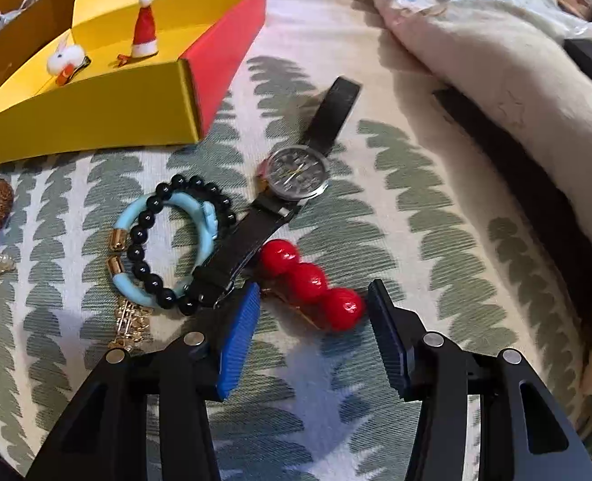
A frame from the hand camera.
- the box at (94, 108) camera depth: 12 cm
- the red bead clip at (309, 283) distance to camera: 11 cm
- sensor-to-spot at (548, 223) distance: 16 cm
